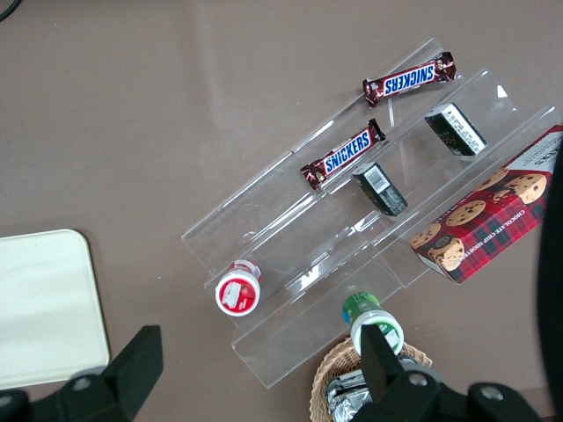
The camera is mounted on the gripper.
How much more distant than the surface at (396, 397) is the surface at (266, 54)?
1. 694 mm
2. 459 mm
2.
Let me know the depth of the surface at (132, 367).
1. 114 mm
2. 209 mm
1.
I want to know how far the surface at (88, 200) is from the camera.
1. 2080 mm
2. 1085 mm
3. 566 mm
3.
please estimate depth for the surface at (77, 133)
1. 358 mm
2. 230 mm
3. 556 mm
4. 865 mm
3.
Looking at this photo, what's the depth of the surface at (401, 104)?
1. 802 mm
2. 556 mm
2.
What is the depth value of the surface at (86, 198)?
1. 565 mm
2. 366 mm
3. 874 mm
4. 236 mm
1.
